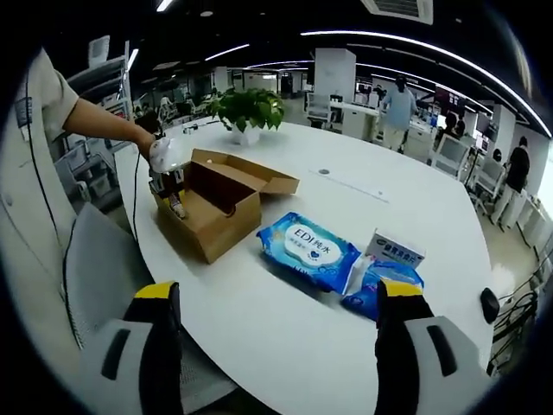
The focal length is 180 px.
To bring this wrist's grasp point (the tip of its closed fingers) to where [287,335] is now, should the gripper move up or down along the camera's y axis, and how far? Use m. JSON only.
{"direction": "down", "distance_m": 0.140}

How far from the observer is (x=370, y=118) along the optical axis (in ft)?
8.827

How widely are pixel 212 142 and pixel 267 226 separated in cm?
74.5

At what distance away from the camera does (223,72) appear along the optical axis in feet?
16.801

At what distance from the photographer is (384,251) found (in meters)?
0.299

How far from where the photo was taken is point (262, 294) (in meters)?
0.279

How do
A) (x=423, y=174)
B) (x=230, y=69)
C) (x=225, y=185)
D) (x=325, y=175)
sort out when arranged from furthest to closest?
(x=230, y=69) → (x=423, y=174) → (x=325, y=175) → (x=225, y=185)

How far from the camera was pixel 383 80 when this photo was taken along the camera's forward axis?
4218mm

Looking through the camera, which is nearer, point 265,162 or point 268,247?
point 268,247

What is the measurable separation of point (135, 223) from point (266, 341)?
0.465 meters

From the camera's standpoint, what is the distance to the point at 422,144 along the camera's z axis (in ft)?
6.669

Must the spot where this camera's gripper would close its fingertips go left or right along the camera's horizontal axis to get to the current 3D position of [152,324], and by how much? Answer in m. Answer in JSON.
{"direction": "left", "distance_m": 0.068}

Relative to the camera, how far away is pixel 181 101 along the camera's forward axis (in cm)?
488.5

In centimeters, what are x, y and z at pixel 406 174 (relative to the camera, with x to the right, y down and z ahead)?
(56.3, -13.2, 64.4)

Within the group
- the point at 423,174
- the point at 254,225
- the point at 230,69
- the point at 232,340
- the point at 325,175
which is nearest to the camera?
the point at 232,340

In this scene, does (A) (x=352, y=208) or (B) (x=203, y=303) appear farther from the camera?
(A) (x=352, y=208)

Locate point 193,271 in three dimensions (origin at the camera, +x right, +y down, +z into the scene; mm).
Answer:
(-163, 130, 308)

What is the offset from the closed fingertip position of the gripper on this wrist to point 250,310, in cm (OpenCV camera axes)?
(-5.5, 11.5, 12.7)

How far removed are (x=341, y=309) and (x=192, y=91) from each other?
6940 millimetres

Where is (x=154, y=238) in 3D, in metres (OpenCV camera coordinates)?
(-0.305, 0.083, 0.371)

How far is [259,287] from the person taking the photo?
291mm

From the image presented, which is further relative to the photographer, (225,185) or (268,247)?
(225,185)

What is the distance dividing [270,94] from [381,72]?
6.118 metres

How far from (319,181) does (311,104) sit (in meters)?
3.184

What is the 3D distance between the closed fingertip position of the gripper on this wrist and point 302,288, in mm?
187

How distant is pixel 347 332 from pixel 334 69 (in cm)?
614.0

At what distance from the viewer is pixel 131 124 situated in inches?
11.87
